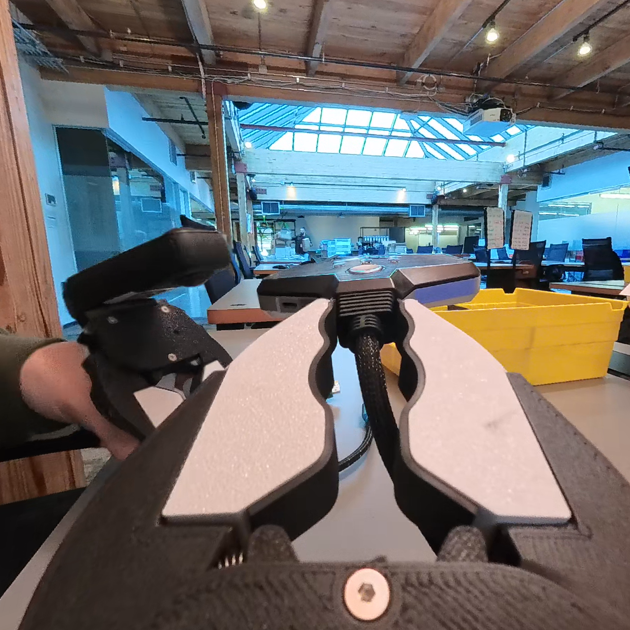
Prompt: distance from camera to the surface at x=152, y=84?
Response: Approx. 509.1 centimeters.

Prompt: distance from camera to the surface at x=105, y=355?
Response: Approx. 25.2 centimeters.

Prompt: distance from camera to the surface at x=239, y=328?
Response: Approx. 88.3 centimeters.

Prompt: distance from camera to the surface at x=312, y=280?
Response: Approx. 15.2 centimeters.

Prompt: distance from camera to the surface at x=72, y=475?
Response: Approx. 93.0 centimeters.

Prompt: distance from camera to the surface at x=279, y=7?
Response: Approx. 430.5 centimeters.

